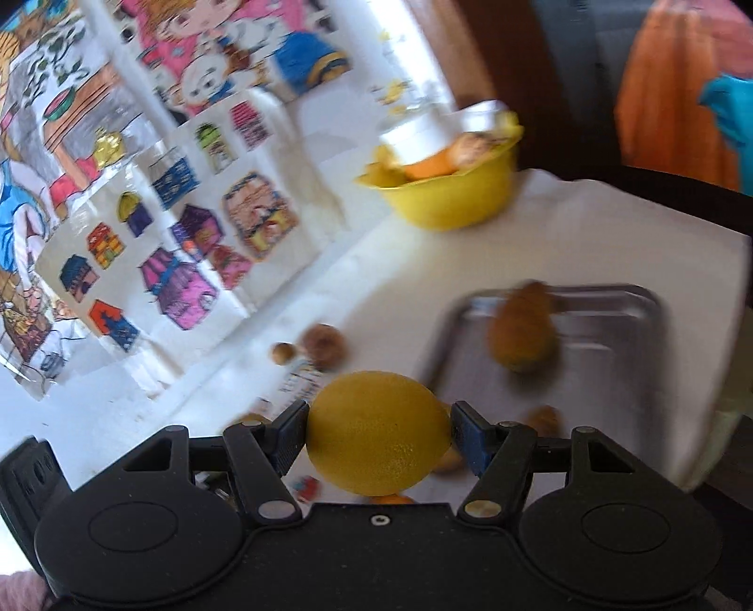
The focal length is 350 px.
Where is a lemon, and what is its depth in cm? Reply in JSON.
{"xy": [377, 431], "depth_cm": 11.6}
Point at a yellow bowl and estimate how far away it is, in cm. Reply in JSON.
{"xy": [466, 198], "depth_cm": 36.7}
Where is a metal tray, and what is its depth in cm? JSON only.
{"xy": [602, 378], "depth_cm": 21.5}
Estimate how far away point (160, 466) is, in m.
0.068
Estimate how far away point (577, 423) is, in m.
0.207
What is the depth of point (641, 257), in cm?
26.8
